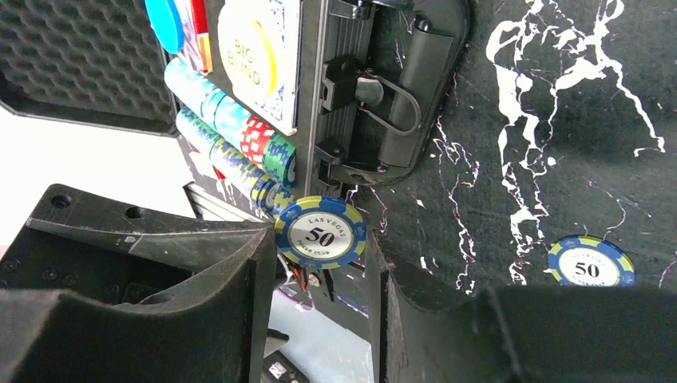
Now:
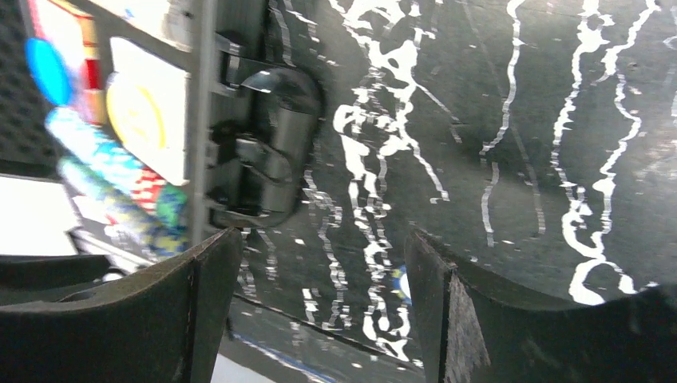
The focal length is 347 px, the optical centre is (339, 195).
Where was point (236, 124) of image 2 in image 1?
[355, 59]
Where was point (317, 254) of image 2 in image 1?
[441, 219]
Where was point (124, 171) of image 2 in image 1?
[233, 122]
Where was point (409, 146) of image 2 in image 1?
[605, 72]
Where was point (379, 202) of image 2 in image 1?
[540, 155]
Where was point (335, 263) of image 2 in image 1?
[464, 231]
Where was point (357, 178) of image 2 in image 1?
[511, 123]
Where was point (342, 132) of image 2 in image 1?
[494, 62]
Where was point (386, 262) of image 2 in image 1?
[539, 234]
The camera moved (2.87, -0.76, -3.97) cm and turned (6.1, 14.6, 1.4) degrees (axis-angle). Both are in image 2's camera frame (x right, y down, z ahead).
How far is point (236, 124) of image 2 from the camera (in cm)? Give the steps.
In image 1: (355, 59)
Lens distortion: small
With the camera's turn undone = (355, 59) rotated by (-6.1, -14.6, -1.4) degrees = (264, 99)
Disparity in x = 264 − 236 = 28 px
Pixels from centre = 264 − 339 = -75 px
Depth = (focal length × move right − pixels from centre × move ahead) ÷ disparity = (347 × 2.87 − (-75) × (-3.97)) ÷ 28 = (995.89 − 297.75) ÷ 28 = 698.14 ÷ 28 = 24.9 cm
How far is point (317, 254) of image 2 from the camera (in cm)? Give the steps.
In image 1: (441, 219)
Lens distortion: small
With the camera's turn undone = (441, 219) rotated by (-6.1, -14.6, -1.4) degrees = (351, 254)
Disparity in x = 351 − 317 = 34 px
Pixels from centre = 351 − 339 = 12 px
Depth = (focal length × move right − pixels from centre × move ahead) ÷ disparity = (347 × 2.87 − 12 × (-3.97)) ÷ 34 = (995.89 − (-47.64)) ÷ 34 = 1043.53 ÷ 34 = 30.7 cm
